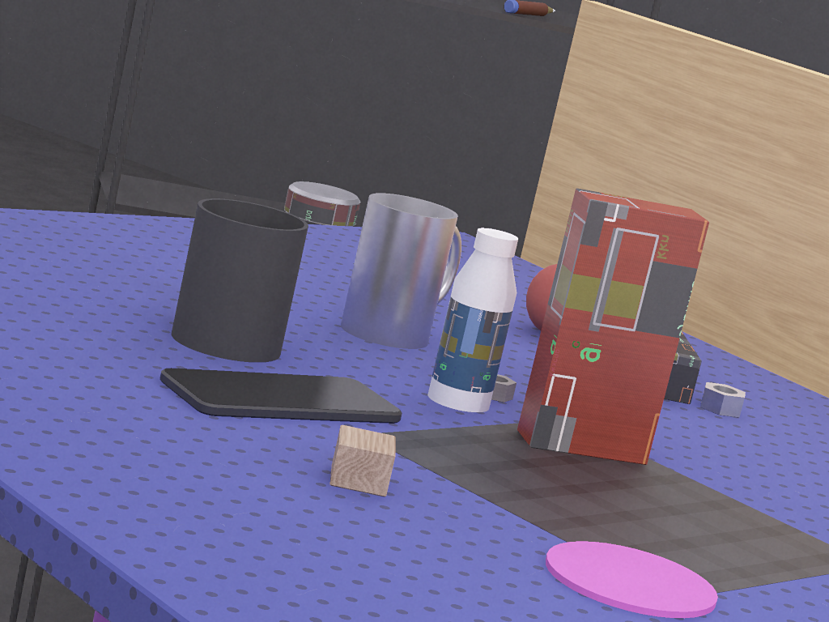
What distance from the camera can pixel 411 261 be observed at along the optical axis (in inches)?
69.31

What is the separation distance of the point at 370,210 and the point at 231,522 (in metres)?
0.515

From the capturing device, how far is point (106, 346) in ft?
5.247

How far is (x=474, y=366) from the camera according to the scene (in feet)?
5.363

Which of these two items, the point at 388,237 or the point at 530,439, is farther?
the point at 388,237

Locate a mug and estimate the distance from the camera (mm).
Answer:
(401, 270), 1762 mm

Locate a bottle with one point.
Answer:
[476,325]

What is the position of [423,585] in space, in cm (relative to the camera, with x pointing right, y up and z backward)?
(0.5, -15.3, -127.3)

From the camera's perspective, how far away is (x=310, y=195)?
259.5 centimetres

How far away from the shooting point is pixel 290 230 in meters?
1.627

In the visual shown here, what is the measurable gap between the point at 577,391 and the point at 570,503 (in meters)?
0.123

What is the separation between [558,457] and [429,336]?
9.95 inches

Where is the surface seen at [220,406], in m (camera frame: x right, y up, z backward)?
(-0.127, -0.062, -1.494)

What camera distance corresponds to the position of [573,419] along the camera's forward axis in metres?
1.588

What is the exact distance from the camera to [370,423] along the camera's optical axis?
1.558m

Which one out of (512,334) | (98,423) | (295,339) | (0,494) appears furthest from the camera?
(512,334)

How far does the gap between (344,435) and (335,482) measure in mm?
31

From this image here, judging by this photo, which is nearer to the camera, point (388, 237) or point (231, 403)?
point (231, 403)

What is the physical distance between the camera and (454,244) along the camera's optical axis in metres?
1.837
